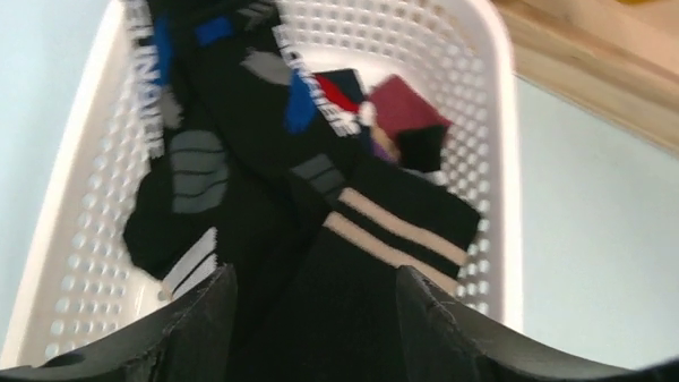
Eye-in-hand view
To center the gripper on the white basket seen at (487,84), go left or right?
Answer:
right
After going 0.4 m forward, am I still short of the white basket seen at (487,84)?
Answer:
no
